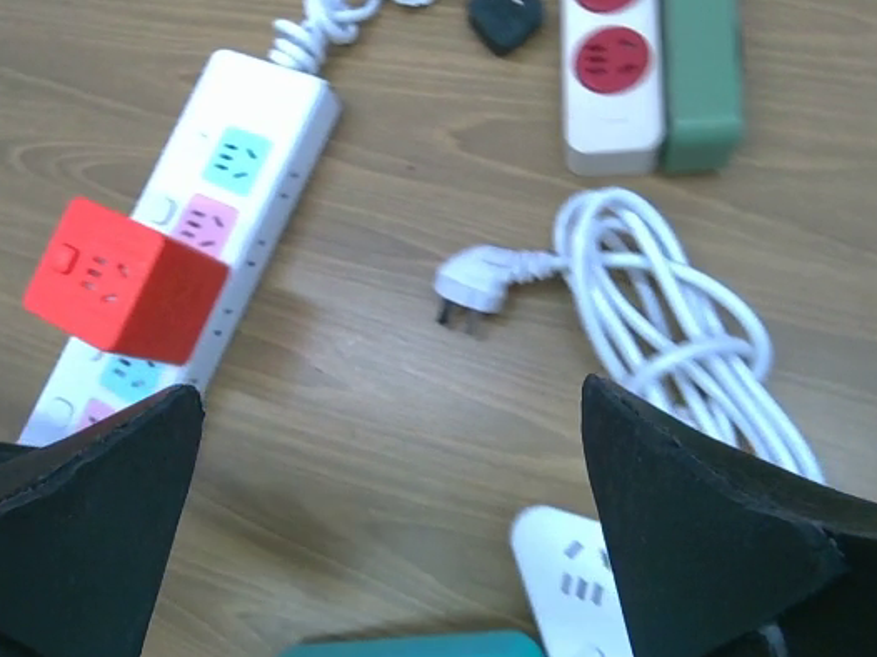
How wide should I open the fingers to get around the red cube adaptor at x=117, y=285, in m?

0.079 meters

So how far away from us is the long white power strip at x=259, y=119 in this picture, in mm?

363 millimeters

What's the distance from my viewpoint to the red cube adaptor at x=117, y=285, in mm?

293 millimeters

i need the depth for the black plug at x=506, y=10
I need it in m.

0.352 meters

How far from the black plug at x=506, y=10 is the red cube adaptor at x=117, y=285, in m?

0.243 meters

